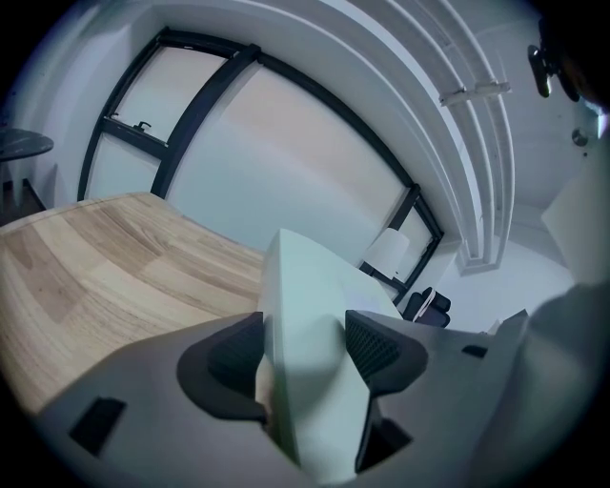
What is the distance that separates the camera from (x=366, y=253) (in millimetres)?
553

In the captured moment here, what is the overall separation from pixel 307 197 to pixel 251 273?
663mm

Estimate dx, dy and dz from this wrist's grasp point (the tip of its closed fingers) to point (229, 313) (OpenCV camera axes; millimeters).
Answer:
(-153, 79, 133)

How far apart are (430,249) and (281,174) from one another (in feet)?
6.027

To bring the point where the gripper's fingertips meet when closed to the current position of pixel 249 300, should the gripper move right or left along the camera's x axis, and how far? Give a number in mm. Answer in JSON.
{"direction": "left", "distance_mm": 136}

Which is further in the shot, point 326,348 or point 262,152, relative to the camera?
point 262,152

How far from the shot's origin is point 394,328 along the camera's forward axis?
0.057m

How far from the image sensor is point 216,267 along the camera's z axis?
0.336 m

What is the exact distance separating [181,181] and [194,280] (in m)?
0.823

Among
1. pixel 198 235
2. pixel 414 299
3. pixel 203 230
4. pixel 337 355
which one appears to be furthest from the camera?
pixel 414 299

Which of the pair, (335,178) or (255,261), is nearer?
(255,261)

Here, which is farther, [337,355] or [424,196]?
[424,196]

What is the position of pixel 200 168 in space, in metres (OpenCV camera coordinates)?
(-0.623, -0.456, 0.692)

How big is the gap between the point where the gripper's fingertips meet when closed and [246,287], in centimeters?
28.4

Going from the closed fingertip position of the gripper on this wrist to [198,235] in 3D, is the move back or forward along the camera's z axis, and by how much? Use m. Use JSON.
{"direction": "forward", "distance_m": 0.288}

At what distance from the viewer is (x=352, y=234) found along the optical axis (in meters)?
1.104

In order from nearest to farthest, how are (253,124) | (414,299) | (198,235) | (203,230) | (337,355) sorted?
(337,355) → (198,235) → (203,230) → (253,124) → (414,299)

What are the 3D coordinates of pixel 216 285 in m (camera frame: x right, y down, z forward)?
(-0.195, 0.091, 0.284)

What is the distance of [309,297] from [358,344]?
0.046m

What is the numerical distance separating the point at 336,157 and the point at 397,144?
1.494 feet

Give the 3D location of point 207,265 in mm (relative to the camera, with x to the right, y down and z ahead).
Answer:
(-243, 53, 317)

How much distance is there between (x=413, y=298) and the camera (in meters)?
1.280

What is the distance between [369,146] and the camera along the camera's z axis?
891 millimetres

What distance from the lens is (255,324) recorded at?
0.079 m

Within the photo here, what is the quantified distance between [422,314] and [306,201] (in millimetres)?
1595

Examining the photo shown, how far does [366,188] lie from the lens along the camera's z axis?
1000mm

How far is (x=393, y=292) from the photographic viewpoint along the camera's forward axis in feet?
5.021
